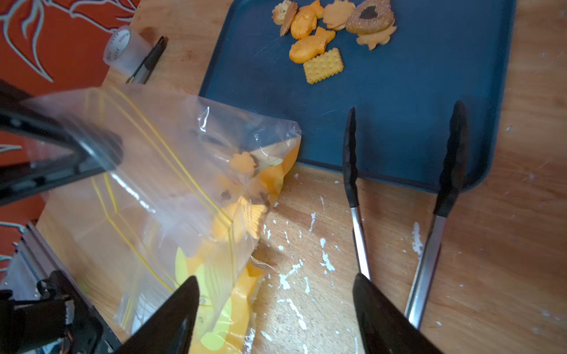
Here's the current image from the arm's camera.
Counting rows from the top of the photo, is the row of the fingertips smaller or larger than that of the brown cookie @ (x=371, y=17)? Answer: larger
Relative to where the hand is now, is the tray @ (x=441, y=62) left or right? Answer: right
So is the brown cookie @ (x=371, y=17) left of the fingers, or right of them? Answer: right
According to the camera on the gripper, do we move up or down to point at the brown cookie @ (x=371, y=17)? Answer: up
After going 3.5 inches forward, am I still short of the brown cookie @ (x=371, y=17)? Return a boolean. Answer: true
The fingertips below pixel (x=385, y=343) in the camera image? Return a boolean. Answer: false
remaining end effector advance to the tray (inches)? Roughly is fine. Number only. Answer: 7
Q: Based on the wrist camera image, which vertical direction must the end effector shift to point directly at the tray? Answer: up
